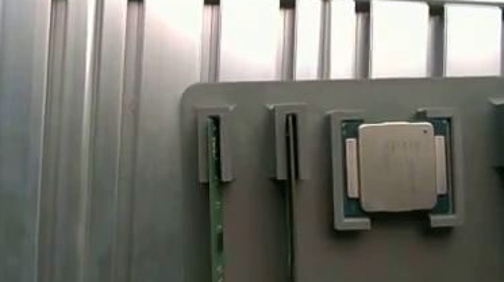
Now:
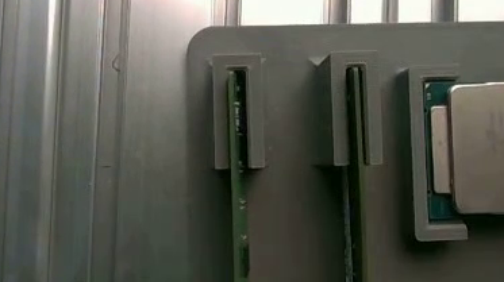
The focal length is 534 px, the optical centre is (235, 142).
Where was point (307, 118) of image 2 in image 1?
[263, 145]
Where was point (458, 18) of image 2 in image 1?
[371, 71]
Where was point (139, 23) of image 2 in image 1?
[149, 77]
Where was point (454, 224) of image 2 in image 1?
[362, 218]
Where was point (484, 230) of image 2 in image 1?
[385, 221]
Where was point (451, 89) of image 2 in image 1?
[359, 127]
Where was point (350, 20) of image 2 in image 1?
[295, 76]
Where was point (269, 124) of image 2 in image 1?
[237, 150]
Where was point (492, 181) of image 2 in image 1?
[385, 189]
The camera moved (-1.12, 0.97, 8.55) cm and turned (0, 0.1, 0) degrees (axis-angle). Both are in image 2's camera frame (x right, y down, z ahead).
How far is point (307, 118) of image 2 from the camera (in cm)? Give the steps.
Match in image 1: (263, 145)
Lens distortion: small
Without the rotation = (263, 145) rotated by (0, -0.1, 0) degrees = (262, 145)
Parallax in x = 262 - 307 = -45 px
Pixels from centre = 262 - 235 = 27 px
Depth = (focal length · move right - pixels from centre · move ahead) / parallax = (534 · (-1.12) - 27 · 8.55) / (-45) = (-598.08 - 230.85) / (-45) = -828.93 / (-45) = 18.4 cm
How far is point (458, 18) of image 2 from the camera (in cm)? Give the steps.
Match in image 1: (371, 71)
Lens distortion: small
Without the rotation = (371, 71) rotated by (0, -0.1, 0) degrees = (370, 71)
Parallax in x = 370 - 458 = -88 px
Pixels from centre = 370 - 235 = 135 px
Depth = (focal length · move right - pixels from centre · move ahead) / parallax = (534 · (-1.12) - 135 · 8.55) / (-88) = (-598.08 - 1154.25) / (-88) = -1752.33 / (-88) = 19.9 cm
